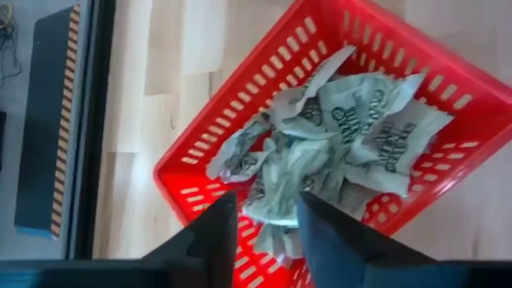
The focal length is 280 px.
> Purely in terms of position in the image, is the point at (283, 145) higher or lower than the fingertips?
higher
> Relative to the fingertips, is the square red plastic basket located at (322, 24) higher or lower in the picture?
higher
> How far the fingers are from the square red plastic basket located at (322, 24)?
~113 mm
